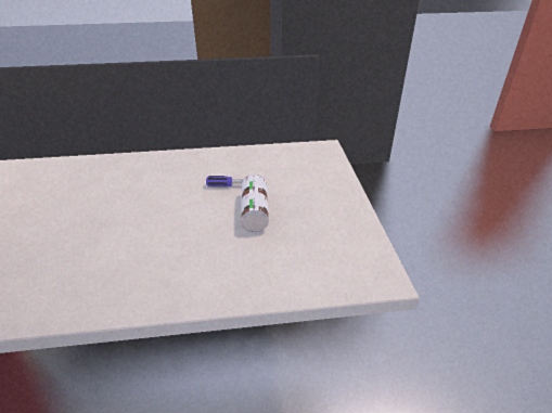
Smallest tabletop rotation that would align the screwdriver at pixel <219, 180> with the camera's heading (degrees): 89°
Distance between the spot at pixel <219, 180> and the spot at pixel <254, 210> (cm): 17.8 centimetres
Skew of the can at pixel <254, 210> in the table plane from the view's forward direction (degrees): 3°
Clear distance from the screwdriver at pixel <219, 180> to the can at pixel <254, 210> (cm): 2.6 centimetres
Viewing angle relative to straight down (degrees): 53°
